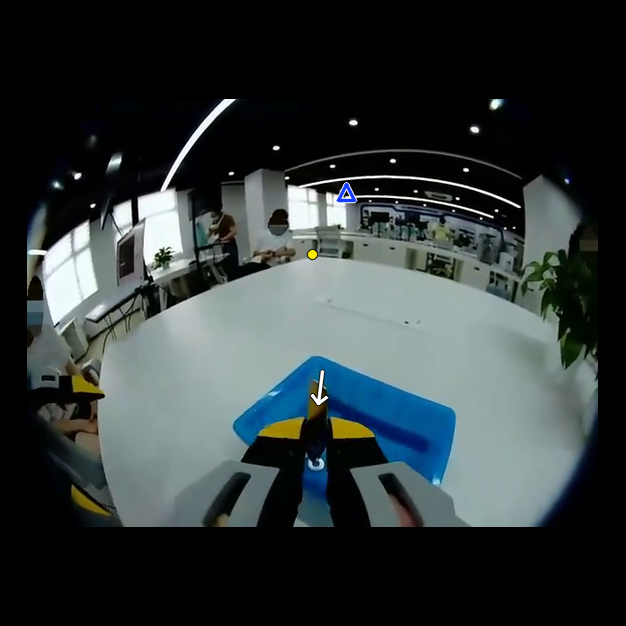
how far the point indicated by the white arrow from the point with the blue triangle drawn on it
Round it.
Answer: 6.5 m
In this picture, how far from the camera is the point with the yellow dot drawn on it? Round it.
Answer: 2.9 m
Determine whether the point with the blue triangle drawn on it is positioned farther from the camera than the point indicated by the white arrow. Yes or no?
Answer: yes
